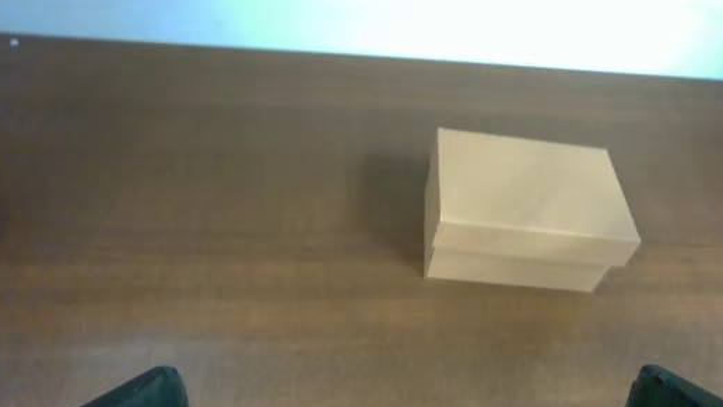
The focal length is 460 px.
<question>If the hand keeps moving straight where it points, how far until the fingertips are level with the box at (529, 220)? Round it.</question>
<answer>12 in or so.</answer>
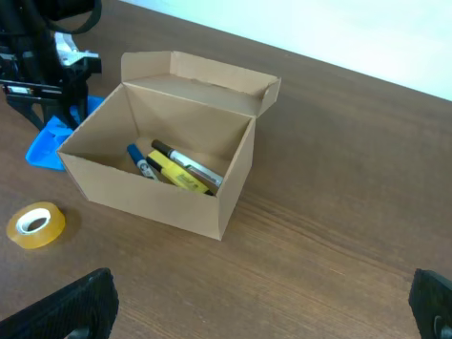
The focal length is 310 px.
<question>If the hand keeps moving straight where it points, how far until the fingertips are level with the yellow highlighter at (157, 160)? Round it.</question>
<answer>13 in or so.</answer>
